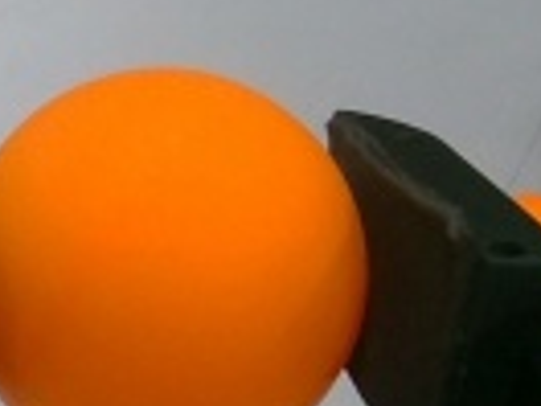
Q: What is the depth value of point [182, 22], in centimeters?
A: I'd say 40.5 centimeters.
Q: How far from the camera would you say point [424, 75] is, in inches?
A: It's about 16.1 inches away.
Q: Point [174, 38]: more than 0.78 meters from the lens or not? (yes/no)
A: no
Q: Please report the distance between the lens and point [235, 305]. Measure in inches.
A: 3.2 inches from the camera.
